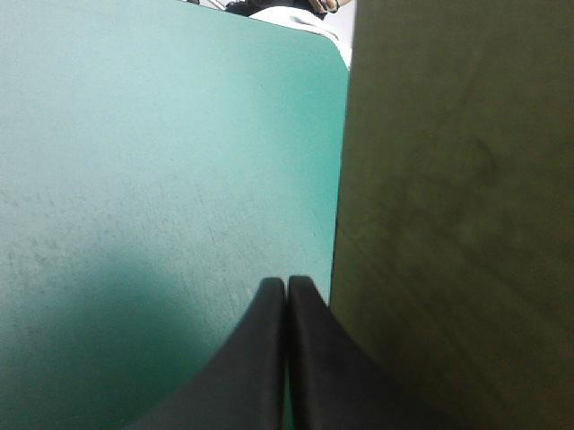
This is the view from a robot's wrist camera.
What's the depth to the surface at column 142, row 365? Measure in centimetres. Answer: Roughly 37.1 centimetres.
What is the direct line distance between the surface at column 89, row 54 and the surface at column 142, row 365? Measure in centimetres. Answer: Roughly 32.3 centimetres.
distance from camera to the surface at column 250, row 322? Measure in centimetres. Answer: Roughly 9.1 centimetres.
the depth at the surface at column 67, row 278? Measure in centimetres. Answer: Roughly 36.7 centimetres.
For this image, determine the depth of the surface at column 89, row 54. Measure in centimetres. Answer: Roughly 47.6 centimetres.
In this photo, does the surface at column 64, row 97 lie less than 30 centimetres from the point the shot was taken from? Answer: Nope.
